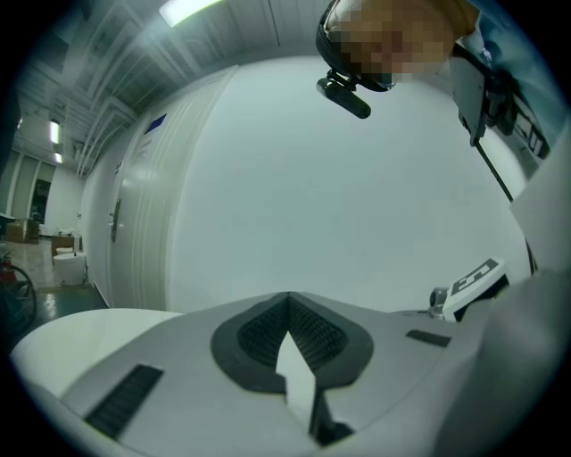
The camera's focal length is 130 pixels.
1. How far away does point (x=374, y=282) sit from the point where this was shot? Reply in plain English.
Its depth is about 8.9 in.
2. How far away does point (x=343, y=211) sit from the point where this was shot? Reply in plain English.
Its depth is about 9.5 in.
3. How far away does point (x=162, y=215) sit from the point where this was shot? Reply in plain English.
Its depth is about 12.3 in.
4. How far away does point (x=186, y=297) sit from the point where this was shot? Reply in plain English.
Its depth is about 11.4 in.
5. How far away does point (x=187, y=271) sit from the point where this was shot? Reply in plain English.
Its depth is about 11.5 in.
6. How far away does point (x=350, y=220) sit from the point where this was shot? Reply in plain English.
Its depth is about 9.4 in.
